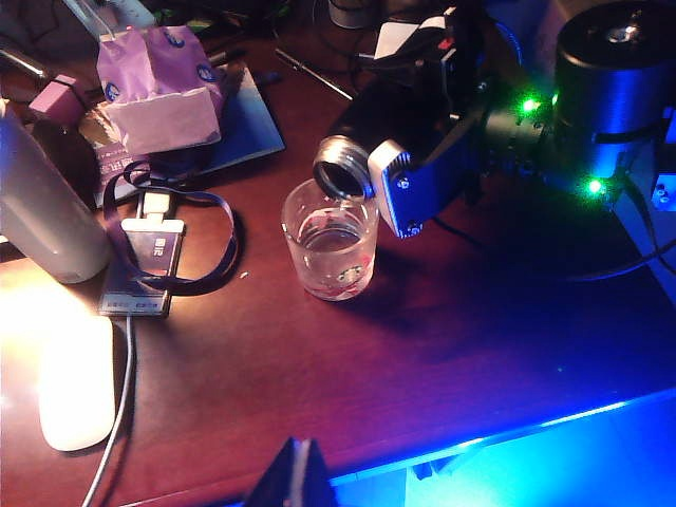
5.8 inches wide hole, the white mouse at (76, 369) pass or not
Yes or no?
Yes.
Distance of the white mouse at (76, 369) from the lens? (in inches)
15.9 inches.
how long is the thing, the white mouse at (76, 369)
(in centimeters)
10.7 centimeters.
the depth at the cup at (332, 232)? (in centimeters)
44.1 centimeters.
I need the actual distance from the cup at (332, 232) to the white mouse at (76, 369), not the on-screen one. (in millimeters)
246 millimeters.
